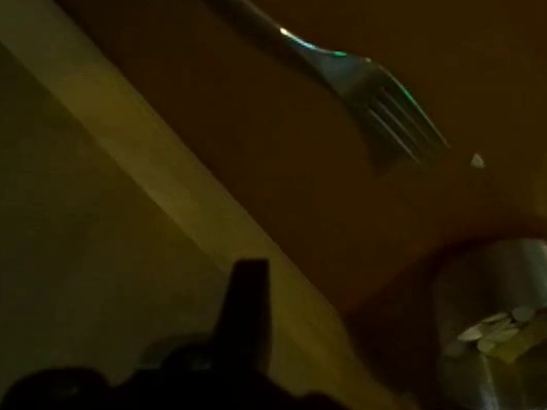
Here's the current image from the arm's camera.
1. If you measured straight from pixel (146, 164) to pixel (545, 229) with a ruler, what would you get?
7.5 in or so.
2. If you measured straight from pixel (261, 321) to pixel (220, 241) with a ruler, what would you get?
8.2 in or so.
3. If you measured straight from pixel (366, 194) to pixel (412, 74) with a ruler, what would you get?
2.7 in or so.
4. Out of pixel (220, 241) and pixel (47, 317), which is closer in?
That's pixel (47, 317).
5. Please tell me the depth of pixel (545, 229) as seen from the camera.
Pixel (545, 229) sits about 14.0 in away.
